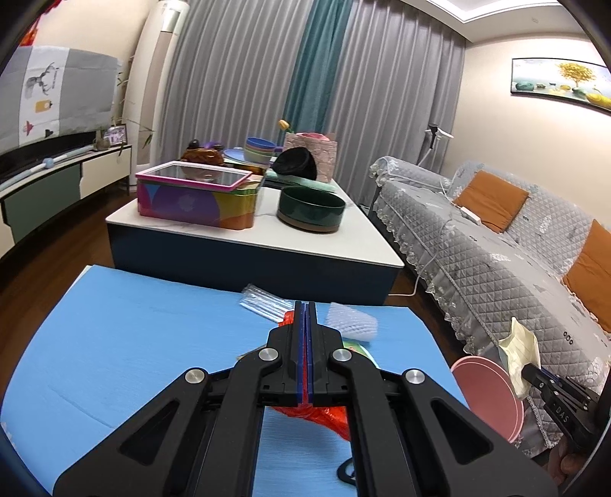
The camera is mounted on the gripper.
Measure how far the spot at pixel (383, 139) and the spot at pixel (399, 240) are from each other. (Unit: centimeters)

122.4 centimeters

How far off is the spot at pixel (129, 232) from the spot at pixel (476, 262)? (Unit: centimeters)

105.9 centimeters

As seen in the photo, which lies farther from the camera: the spot at pixel (129, 232) or the spot at pixel (287, 398)?

the spot at pixel (129, 232)

Guess how far the spot at pixel (476, 262) is from the lens. (Unit: centimeters)

73.2 centimeters

Guess how far the spot at pixel (383, 139) is from the lens. (Unit: centimeters)

202.1 centimeters

Estimate how far from the lens the spot at pixel (240, 283) is. (Unit: centimeters)

40.4 centimeters

